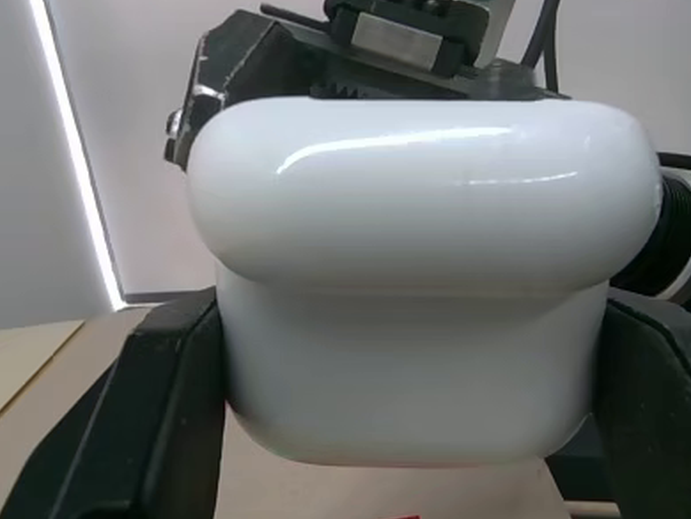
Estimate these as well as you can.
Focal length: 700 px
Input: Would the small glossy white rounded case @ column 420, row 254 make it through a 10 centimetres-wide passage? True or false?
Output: true
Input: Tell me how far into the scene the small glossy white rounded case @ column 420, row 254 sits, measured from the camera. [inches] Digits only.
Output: 3.0
